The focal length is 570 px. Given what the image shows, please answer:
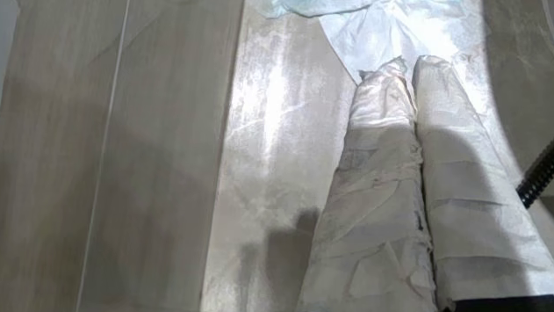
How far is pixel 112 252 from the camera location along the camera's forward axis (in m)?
0.438

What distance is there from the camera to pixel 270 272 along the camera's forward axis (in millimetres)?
648

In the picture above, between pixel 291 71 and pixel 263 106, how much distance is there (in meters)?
0.052

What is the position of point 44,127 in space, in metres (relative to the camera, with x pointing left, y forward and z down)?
(0.127, 0.333, -0.017)

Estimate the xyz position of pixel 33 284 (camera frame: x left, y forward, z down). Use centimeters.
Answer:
(13.6, 34.8, 7.2)

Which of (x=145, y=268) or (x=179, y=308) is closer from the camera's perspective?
(x=145, y=268)

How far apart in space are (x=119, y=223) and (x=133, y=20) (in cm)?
14.8

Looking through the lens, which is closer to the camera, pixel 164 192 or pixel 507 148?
pixel 164 192

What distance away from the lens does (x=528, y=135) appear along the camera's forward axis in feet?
2.098

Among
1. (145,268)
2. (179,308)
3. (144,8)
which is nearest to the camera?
(144,8)

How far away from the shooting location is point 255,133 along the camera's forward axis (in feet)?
2.168

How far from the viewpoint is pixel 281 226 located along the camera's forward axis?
0.650m

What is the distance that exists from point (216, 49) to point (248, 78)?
7.2cm

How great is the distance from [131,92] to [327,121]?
277mm

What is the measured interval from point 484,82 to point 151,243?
410 millimetres

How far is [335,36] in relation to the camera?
25.69 inches

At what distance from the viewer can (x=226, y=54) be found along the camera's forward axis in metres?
0.643

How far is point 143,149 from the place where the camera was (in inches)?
18.20

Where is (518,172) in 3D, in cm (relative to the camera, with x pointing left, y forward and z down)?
(-28.3, 63.7, 2.0)

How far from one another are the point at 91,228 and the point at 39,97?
11.1 cm

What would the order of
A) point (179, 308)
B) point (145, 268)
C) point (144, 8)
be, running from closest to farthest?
point (144, 8) → point (145, 268) → point (179, 308)

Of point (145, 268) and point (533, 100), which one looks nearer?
point (145, 268)

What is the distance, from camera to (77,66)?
355mm
